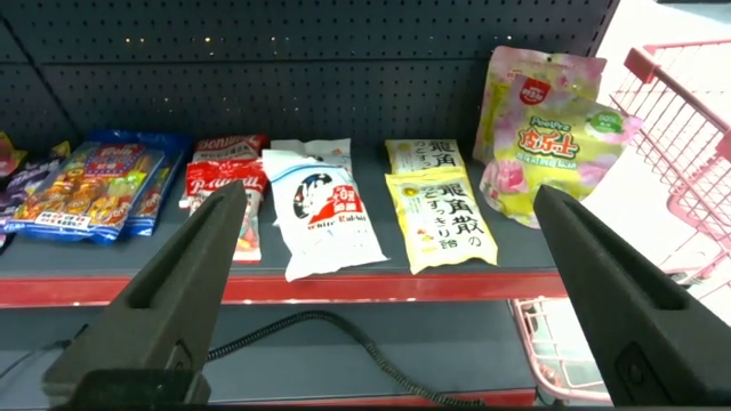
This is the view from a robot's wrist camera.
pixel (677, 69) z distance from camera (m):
0.564
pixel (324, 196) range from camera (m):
0.500
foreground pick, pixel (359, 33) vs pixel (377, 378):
pixel (359, 33)
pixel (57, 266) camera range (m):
0.474
